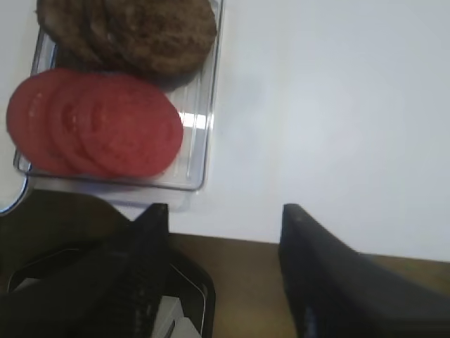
- How far should I advance the hand so its fingertips are level with the patty located at (x=166, y=36) in centimetres? Return JSON.
- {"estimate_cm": 18}
- How far past the fingertips, in the pointing direction, is the red slice located at (x=29, y=102) in centimetres? Return JSON.
- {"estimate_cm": 13}
- Q: Based on the wrist camera image, which vertical direction must the end effector shift to point directly at the patty located at (x=166, y=36)? Return JSON.
- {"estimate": "up"}
- Side offset from my fingertips to the patty located at (x=166, y=36) in centimetres? Return JSON. Positive means right.
- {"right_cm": -5}
- left/right distance from the fingertips to the red slice located at (x=29, y=102)
I need it in centimetres. Return JSON. Count right as positive.
- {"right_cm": -13}
